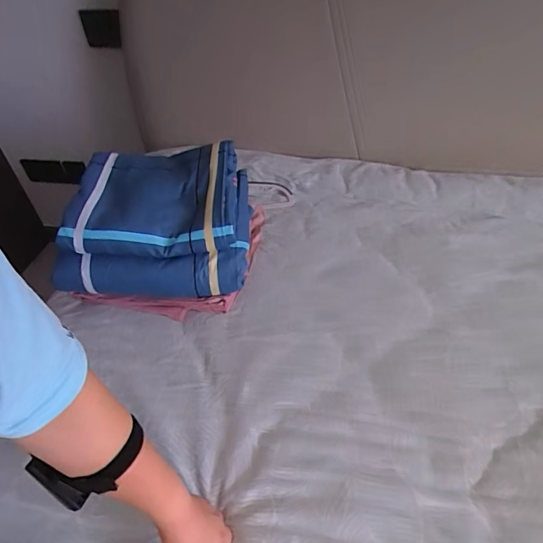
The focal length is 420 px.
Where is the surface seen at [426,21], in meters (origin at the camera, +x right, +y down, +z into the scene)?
(0.209, -0.336, 0.561)

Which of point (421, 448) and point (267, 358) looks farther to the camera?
point (267, 358)

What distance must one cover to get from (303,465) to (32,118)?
1470 mm

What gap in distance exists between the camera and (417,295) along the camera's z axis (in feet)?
2.57

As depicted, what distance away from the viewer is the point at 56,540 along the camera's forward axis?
20.84 inches

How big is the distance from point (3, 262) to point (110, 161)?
0.61m

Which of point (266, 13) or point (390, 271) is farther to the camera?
point (390, 271)

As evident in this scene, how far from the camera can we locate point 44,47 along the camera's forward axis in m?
1.26

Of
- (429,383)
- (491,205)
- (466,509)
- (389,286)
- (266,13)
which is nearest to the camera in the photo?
(466,509)

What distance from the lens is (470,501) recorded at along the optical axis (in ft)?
1.74

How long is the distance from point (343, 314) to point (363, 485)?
290 millimetres

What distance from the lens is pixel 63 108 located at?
1371 millimetres

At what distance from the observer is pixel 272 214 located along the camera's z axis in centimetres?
98.2

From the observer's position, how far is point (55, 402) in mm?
350

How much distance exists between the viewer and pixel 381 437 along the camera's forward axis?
594 mm

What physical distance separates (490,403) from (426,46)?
55.5 centimetres

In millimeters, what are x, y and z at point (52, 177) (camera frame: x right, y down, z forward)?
(-801, -345, 1532)

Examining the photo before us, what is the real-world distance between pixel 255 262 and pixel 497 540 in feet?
1.94

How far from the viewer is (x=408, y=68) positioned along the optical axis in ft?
2.31

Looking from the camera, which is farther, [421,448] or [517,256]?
[517,256]

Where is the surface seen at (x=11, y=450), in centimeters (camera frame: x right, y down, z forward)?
(-38.1, 26.1, 61.2)

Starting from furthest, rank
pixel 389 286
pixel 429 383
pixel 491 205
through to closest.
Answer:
pixel 491 205 > pixel 389 286 > pixel 429 383

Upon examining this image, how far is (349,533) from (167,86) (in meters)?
1.09
